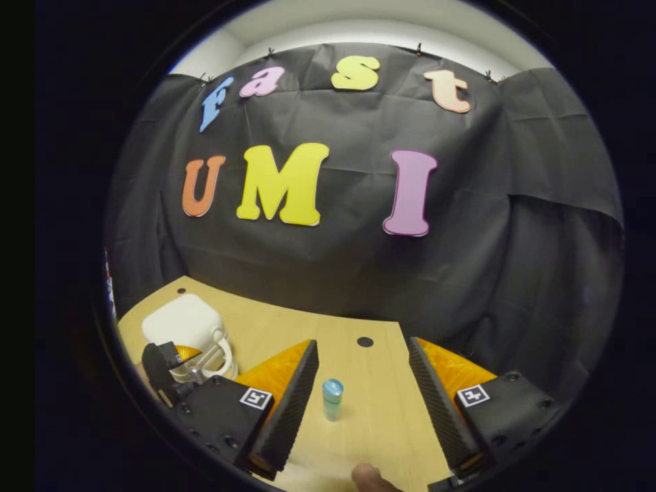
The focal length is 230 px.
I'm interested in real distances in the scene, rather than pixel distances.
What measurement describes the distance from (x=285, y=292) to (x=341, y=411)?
0.53 metres

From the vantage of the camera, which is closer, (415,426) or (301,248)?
(415,426)

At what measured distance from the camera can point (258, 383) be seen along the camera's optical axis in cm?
8.3

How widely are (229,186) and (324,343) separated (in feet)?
2.40

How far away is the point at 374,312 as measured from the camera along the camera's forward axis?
0.79 m

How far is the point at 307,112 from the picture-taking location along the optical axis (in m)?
0.71

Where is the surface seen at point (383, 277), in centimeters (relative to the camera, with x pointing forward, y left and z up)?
(74.4, -18.8, -12.1)

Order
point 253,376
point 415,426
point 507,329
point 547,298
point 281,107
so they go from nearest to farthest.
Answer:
point 253,376, point 415,426, point 547,298, point 507,329, point 281,107

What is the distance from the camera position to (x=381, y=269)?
73.5cm

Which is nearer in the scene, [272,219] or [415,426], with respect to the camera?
[415,426]

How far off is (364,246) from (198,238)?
2.317 ft

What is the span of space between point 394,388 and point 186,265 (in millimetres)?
1049

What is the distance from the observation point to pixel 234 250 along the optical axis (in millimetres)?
818

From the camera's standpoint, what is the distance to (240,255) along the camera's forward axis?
0.81 metres

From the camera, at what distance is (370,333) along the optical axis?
712mm

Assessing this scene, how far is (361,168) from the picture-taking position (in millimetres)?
677

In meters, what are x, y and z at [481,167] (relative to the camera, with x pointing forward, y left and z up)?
(0.649, -0.552, 0.353)

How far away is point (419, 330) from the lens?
0.78 m

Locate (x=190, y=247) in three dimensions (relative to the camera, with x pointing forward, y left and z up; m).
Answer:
(0.892, 0.637, 0.012)

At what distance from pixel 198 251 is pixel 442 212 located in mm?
989

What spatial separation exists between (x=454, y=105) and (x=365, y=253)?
2.510ft

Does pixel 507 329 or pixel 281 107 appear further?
pixel 281 107

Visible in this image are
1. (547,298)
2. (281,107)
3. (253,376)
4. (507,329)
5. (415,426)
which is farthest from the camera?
(281,107)
